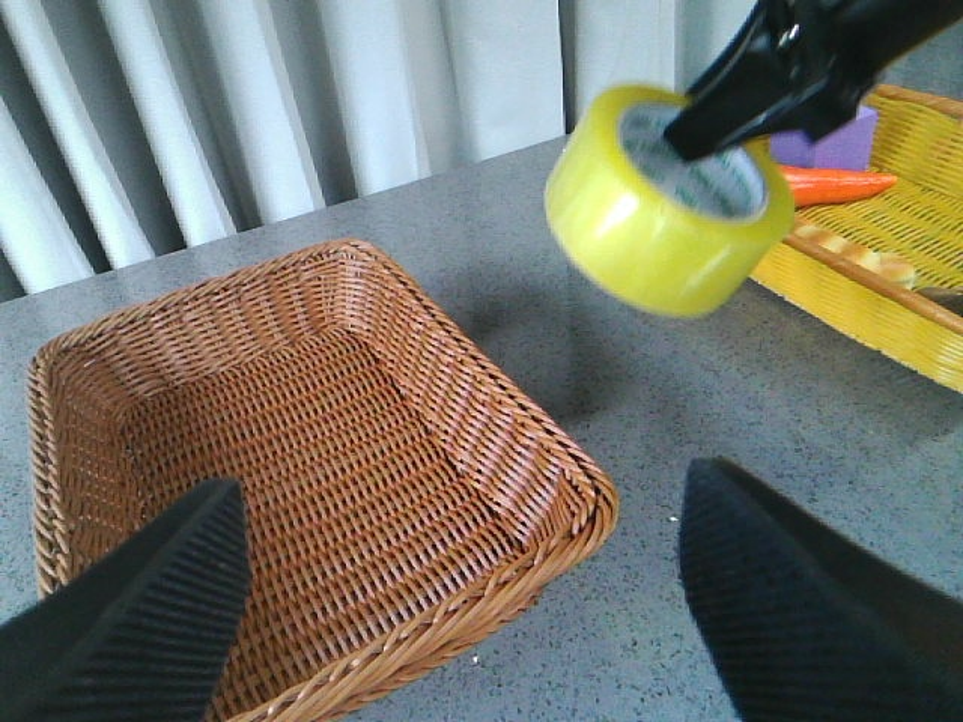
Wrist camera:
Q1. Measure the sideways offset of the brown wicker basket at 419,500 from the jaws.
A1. 0.030 m to the left

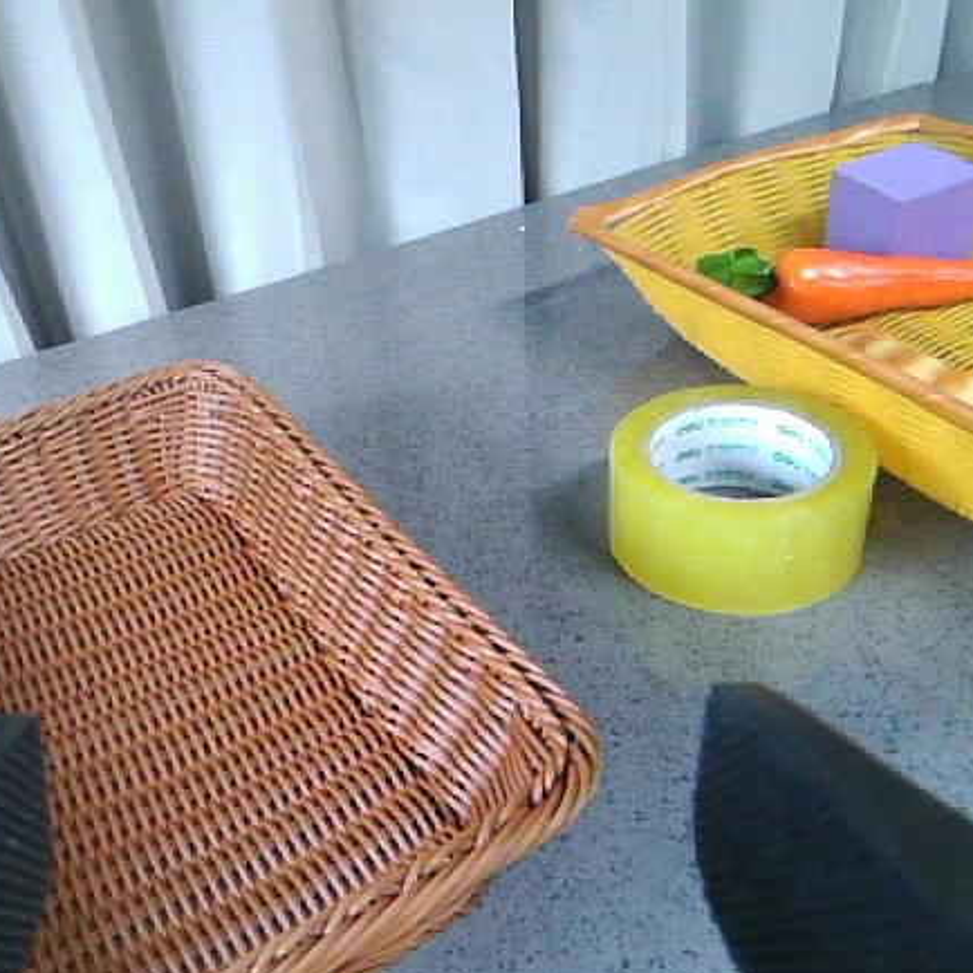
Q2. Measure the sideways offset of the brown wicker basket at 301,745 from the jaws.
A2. 0.032 m to the left

